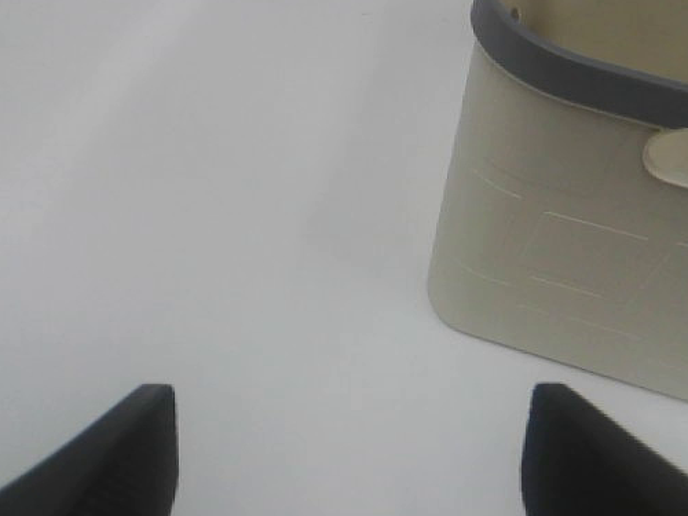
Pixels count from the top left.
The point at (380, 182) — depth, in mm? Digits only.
496
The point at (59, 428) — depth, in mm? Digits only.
363
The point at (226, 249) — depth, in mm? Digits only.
446
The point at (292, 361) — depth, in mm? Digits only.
399
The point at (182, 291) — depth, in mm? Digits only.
423
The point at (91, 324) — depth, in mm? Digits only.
404
